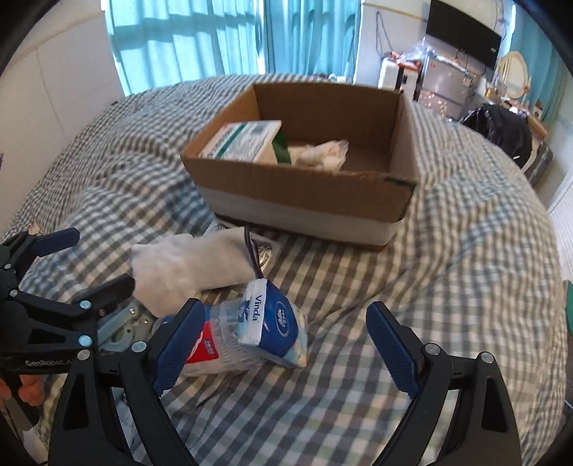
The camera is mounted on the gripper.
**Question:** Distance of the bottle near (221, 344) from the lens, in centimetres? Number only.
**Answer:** 14.5

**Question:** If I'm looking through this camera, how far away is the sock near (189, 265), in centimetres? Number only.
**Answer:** 18.6

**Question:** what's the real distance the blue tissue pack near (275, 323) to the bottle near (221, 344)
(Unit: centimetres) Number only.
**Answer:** 4.5

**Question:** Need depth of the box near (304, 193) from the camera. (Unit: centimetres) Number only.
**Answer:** 17.4

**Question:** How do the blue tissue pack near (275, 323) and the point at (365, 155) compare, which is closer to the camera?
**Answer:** blue tissue pack near (275, 323)

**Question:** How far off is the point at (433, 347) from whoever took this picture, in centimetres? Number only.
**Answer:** 6.4

